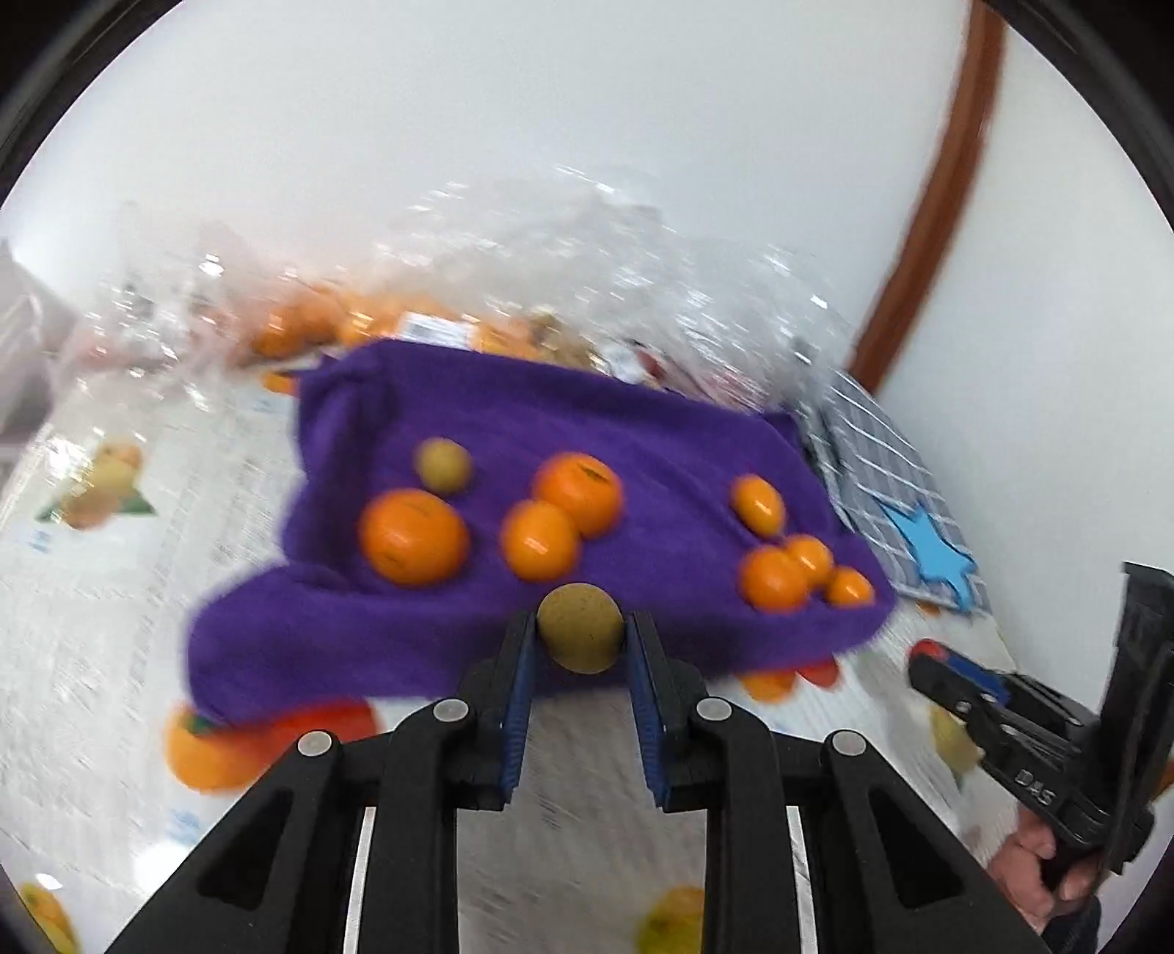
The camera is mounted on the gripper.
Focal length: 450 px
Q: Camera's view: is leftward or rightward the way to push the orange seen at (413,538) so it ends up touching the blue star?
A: Rightward
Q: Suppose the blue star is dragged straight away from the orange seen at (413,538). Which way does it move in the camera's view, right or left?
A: Right
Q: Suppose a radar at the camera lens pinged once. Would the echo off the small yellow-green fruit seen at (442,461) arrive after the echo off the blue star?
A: No
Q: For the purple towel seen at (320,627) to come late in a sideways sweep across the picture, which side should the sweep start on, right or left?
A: Right
